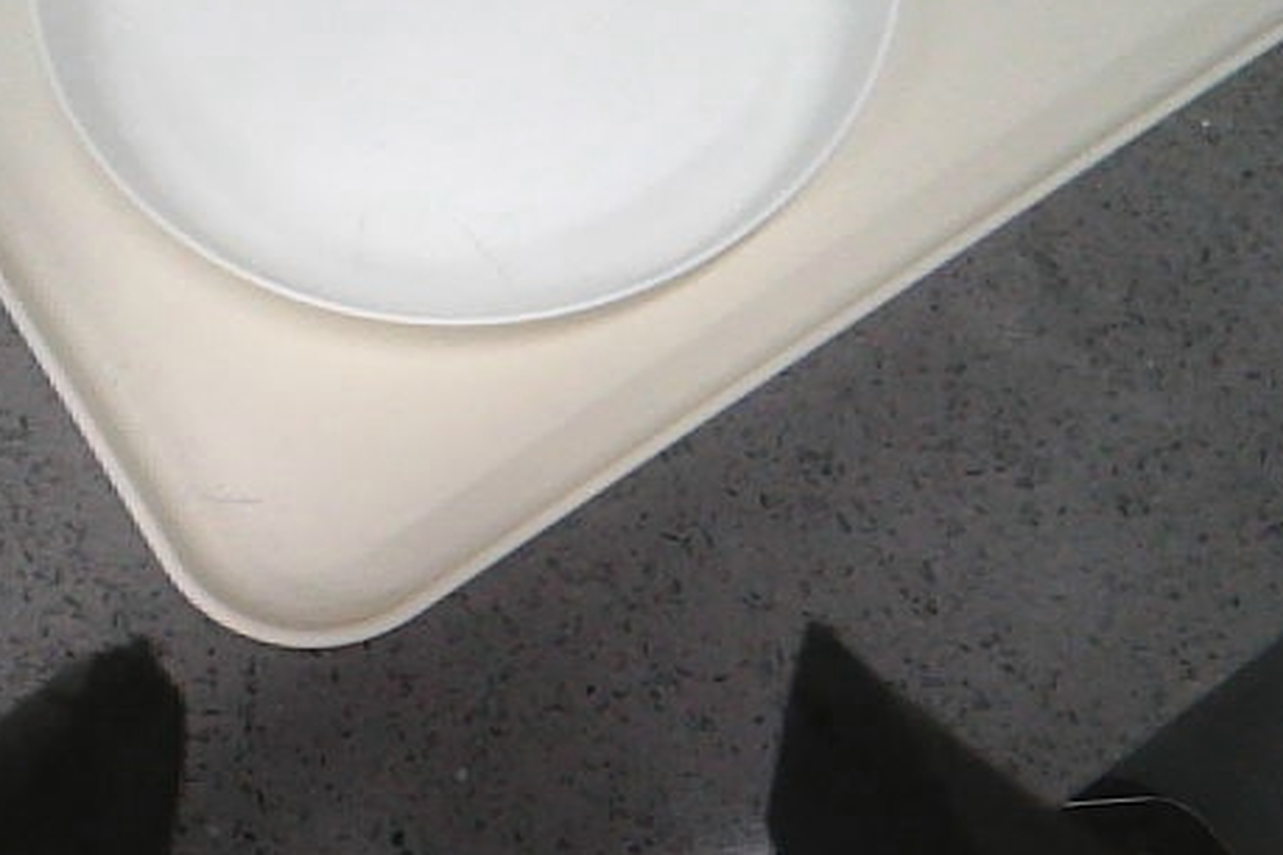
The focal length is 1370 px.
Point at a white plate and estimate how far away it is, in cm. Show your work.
Pixel: (423, 76)
Opposite edges: (54, 78), (870, 78)
Apparent size = 870 - 54 = 816 px
Real size ≈ 17.3 cm
Distance = focal length · real size / apparent size = 1370 · 17.3 / 816 = 29.0 cm
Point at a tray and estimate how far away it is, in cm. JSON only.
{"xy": [322, 468], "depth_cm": 27.8}
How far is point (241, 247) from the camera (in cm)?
28.9
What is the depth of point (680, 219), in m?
0.29
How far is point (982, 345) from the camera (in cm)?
28.3
